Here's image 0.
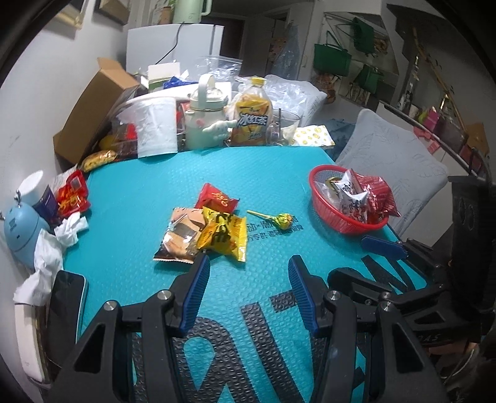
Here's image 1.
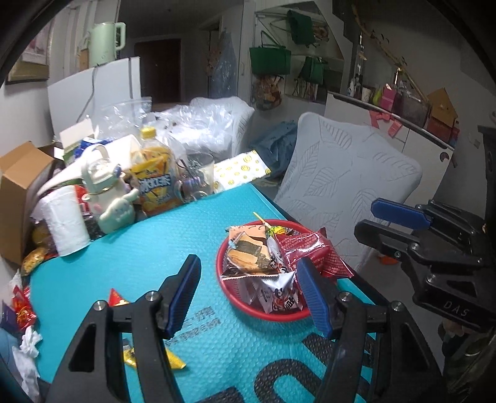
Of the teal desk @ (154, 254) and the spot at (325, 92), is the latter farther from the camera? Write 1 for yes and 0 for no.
1
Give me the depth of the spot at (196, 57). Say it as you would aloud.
Two thousand four hundred fourteen millimetres
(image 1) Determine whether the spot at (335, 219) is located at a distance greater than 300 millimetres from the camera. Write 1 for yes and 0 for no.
1
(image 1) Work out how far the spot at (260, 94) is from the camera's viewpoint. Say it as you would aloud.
One thousand seven hundred fifteen millimetres
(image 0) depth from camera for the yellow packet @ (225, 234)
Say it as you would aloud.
Two hundred forty-one millimetres
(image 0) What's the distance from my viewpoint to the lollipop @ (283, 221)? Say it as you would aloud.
Two hundred ninety-seven millimetres
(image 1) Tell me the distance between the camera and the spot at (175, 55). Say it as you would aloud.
Two thousand five hundred thirteen millimetres
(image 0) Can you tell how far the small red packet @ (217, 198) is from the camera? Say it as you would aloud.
Two hundred eighty-nine millimetres
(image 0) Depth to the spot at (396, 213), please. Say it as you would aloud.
Two hundred seventy-eight millimetres
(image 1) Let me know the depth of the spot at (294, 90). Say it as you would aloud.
One thousand nine hundred eighty-five millimetres
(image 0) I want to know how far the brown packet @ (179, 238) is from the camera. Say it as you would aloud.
Two hundred forty millimetres
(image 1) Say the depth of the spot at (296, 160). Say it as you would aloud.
Six hundred forty-one millimetres
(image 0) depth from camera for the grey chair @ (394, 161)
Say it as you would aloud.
Five hundred thirty-five millimetres
